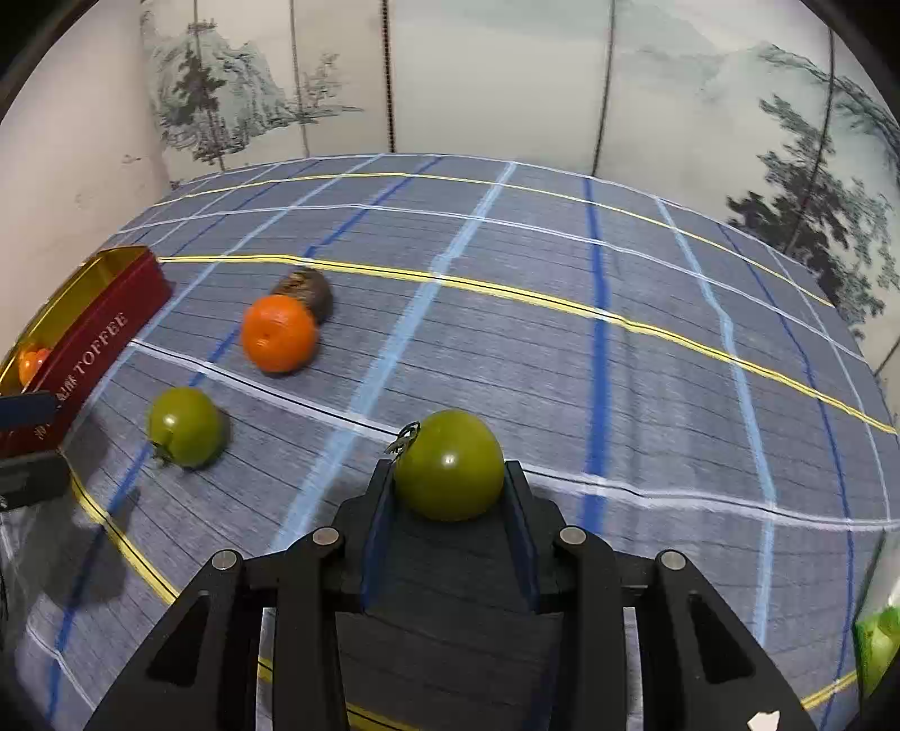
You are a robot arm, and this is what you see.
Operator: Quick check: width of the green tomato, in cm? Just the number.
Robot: 3.5
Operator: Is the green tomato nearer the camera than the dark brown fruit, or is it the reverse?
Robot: green tomato
